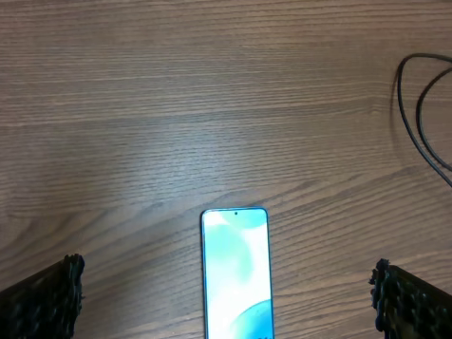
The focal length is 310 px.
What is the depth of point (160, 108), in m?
0.334
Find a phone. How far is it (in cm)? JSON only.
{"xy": [239, 310], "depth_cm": 32.8}
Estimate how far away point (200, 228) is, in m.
0.332
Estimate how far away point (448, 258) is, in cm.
43.0
